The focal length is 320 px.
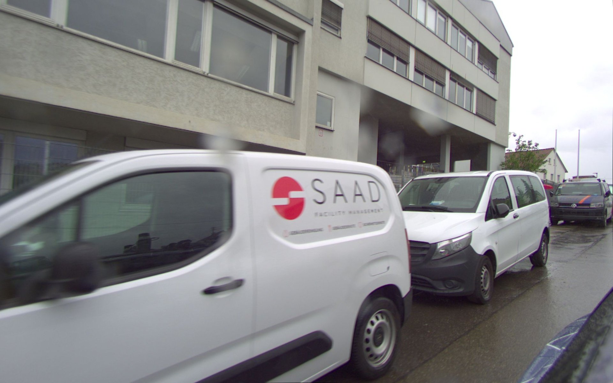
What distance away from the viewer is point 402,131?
964 inches

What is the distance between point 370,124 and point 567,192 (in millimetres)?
10644

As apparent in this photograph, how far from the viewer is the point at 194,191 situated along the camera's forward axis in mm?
1720

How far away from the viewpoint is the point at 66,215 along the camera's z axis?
1.34m

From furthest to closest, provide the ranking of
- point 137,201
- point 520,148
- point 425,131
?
point 520,148
point 425,131
point 137,201

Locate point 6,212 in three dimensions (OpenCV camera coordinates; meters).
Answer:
(-1.14, 0.09, 1.22)

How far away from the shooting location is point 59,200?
1324mm

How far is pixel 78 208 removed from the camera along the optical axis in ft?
4.49

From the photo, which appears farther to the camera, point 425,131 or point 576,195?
point 425,131

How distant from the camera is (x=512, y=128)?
90.9ft

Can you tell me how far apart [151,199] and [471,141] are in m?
29.7

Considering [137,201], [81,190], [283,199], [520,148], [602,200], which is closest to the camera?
[81,190]

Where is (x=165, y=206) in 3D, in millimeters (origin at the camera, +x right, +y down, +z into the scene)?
(-682, 91, 1577)

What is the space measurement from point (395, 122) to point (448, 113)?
3.35m

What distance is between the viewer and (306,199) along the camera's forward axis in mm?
2143

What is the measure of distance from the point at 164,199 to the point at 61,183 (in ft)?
1.40

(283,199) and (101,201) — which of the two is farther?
(283,199)

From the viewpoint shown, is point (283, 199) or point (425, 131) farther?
point (425, 131)

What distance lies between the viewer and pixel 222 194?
6.27 feet

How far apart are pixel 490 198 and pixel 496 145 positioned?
25.6 meters

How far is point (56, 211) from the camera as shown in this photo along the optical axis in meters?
1.29

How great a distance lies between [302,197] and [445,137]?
991 inches

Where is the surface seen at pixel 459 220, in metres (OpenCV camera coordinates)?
(2.17, 0.43, 4.37)
